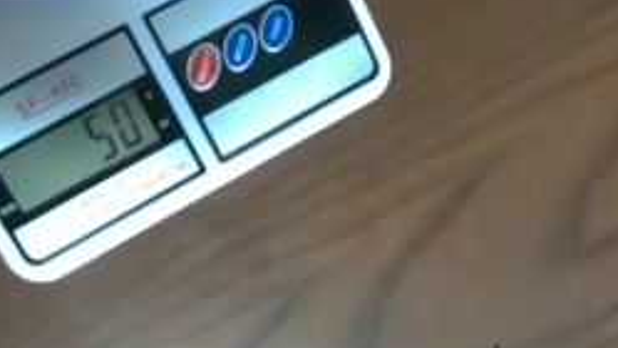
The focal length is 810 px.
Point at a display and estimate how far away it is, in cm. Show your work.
Location: (110, 132)
Edges: (8, 188), (146, 115)
Size in pixels = sqrt((146 - 8)**2 + (188 - 115)**2) = 156 px
Real size ~ 5.1 cm
Distance from the camera = focal length * real size / size in pixels = 810 * 5.1 / 156 = 26.5 cm
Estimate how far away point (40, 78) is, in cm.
26.2
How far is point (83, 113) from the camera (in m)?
0.266
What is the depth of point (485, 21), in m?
0.315
